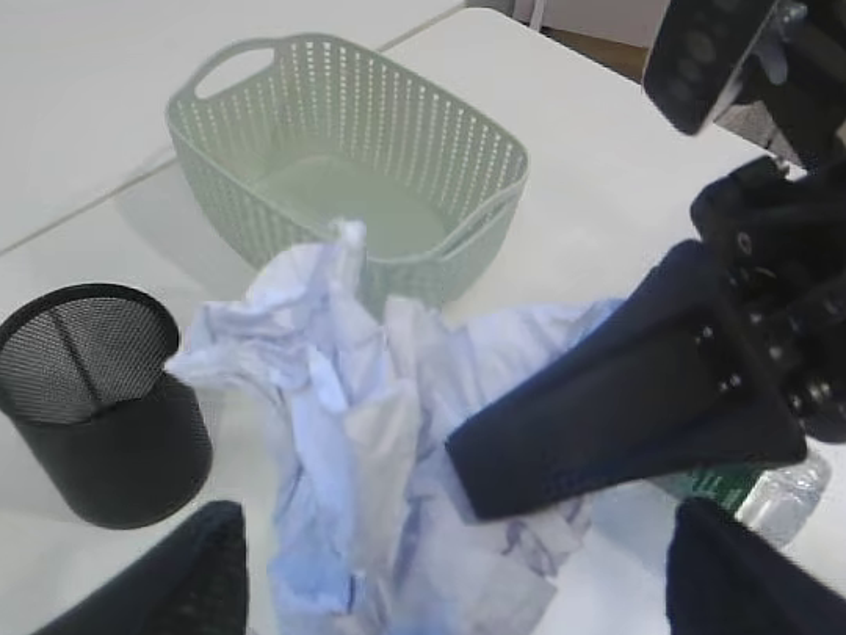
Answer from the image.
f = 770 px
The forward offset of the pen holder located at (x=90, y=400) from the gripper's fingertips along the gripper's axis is 28.3 cm.
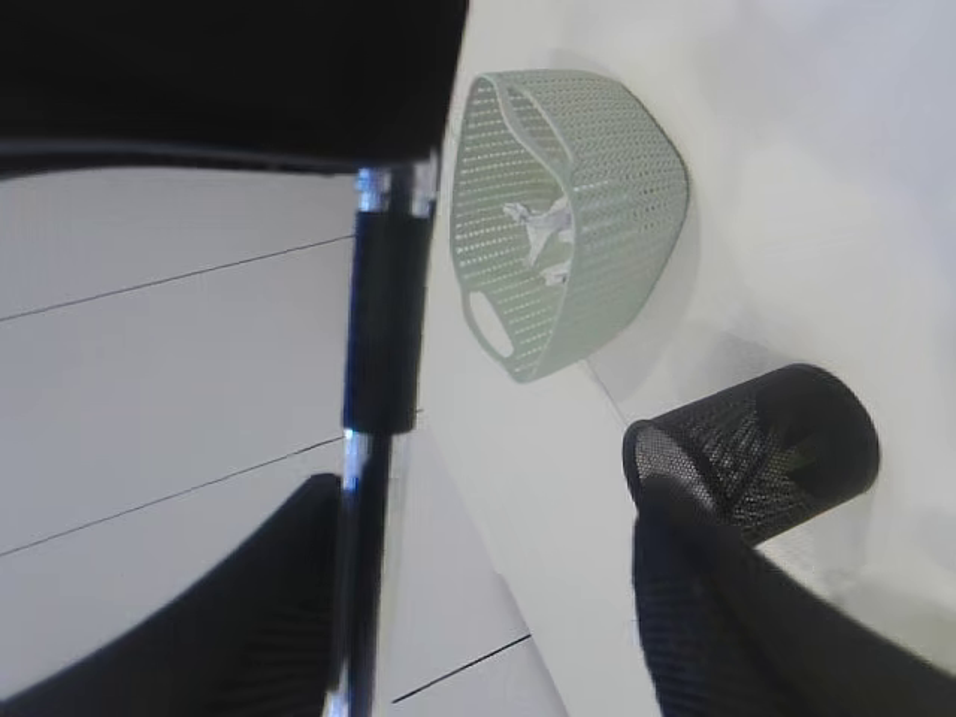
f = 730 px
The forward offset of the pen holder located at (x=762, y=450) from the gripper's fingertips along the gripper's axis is 21.6 cm.
